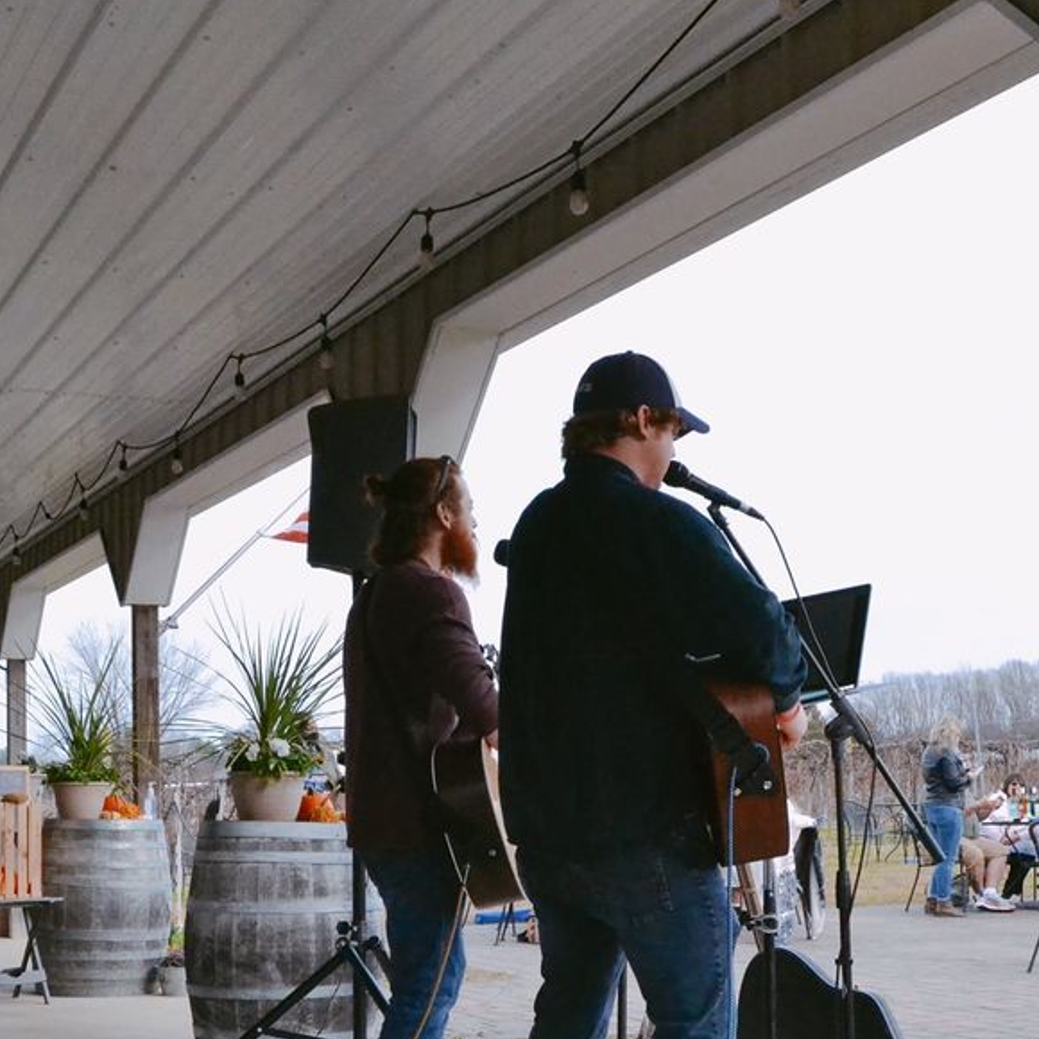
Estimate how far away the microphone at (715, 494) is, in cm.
296.3
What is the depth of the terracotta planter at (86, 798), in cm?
732.0
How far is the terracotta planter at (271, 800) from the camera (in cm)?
520.5
